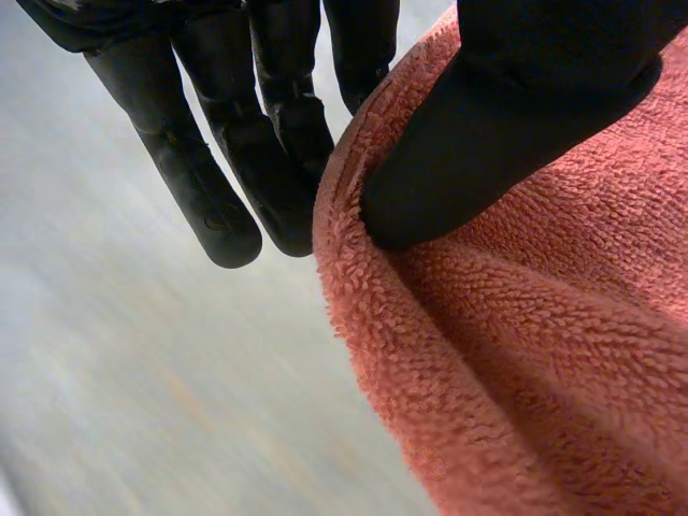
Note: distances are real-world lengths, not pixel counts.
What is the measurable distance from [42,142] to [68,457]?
53.6cm

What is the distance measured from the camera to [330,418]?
513 millimetres

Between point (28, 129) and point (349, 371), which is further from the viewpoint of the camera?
point (28, 129)

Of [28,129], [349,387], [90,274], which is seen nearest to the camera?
[349,387]

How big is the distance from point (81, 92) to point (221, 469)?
70.9 centimetres

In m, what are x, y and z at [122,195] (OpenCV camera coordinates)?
(-0.359, -0.107, 0.675)

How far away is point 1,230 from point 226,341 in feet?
1.44

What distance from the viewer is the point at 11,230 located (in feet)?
2.21

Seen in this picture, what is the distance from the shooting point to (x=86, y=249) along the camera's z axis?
0.64m

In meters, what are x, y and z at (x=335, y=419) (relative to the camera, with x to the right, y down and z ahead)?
(-0.011, 0.193, 0.512)

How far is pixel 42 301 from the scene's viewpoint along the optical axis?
619 mm

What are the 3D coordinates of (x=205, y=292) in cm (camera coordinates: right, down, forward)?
(-19.6, 4.4, 59.4)

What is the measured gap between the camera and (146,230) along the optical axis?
0.65 metres

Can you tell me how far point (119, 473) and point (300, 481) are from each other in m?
0.23

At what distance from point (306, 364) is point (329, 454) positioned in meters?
0.11

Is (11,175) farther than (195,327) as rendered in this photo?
Yes

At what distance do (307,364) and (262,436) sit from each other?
0.10 metres

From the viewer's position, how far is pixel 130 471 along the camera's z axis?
0.52 m

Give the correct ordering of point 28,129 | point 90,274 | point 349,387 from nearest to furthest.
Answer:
point 349,387
point 90,274
point 28,129

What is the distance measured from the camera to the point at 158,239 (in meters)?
0.64

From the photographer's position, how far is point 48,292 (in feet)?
2.04

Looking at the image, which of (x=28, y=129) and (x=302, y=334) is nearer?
(x=302, y=334)

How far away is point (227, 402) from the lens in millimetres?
533
